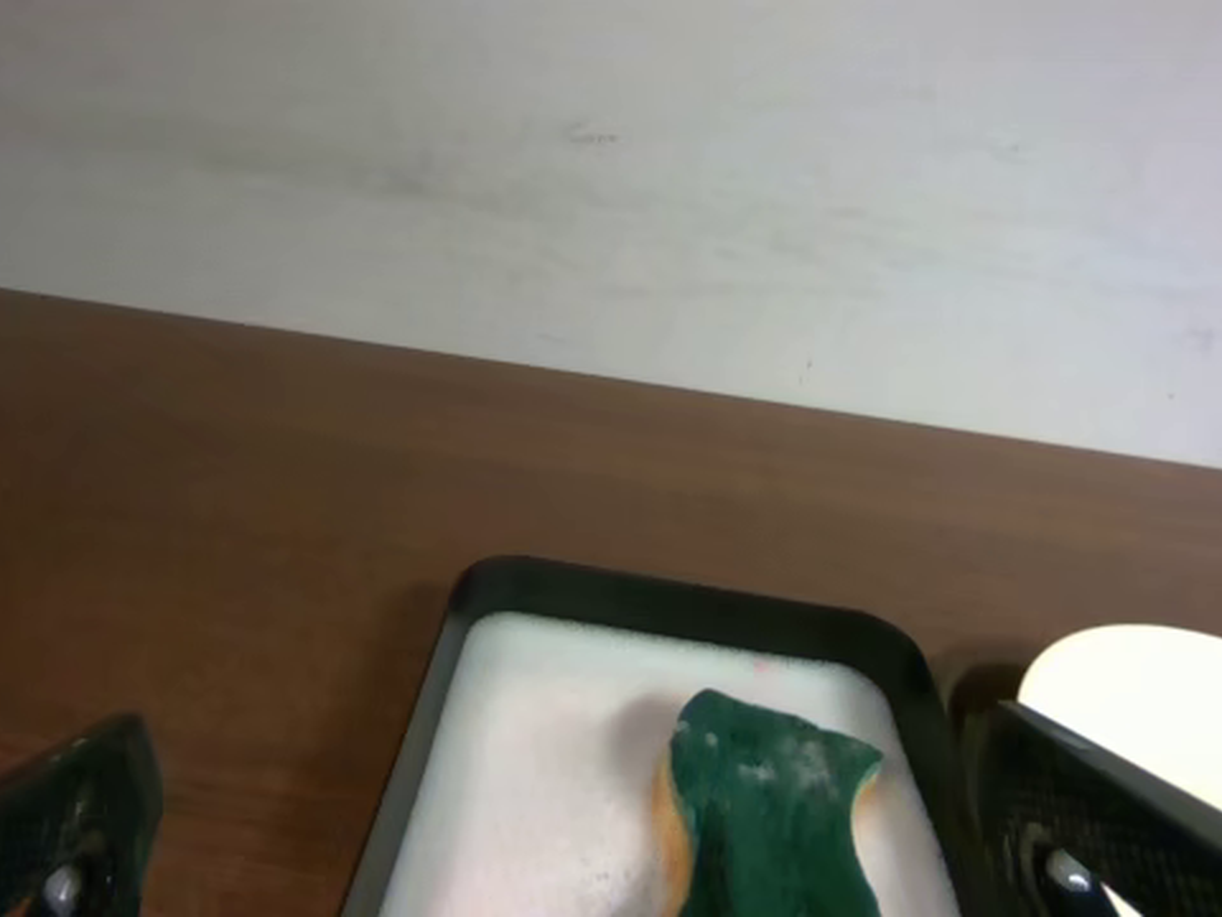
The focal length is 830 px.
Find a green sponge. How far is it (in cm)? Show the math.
Pixel: (759, 778)
Edges: (655, 803), (854, 803)
Apparent span = 854 - 655 = 199 px
Real span ≈ 6.3 cm
Depth = focal length · real span / apparent span = 830 · 6.3 / 199 = 26.3 cm
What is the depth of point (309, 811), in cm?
27.0
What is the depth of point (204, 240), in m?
0.589
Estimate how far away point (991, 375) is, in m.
0.565
